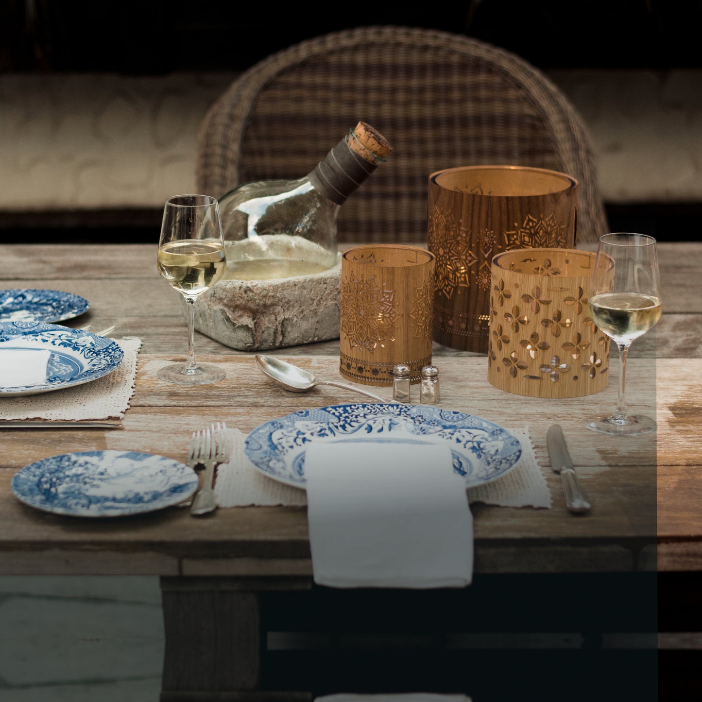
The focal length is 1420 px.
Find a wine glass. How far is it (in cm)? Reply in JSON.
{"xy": [624, 311], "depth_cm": 147.8}
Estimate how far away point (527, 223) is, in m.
1.71
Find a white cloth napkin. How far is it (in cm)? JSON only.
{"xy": [387, 515], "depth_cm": 129.9}
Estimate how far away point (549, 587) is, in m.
1.76
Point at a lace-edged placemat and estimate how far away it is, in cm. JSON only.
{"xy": [282, 493], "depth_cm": 135.3}
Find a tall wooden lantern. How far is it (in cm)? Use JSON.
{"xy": [487, 233], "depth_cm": 171.5}
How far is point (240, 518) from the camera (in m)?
1.31
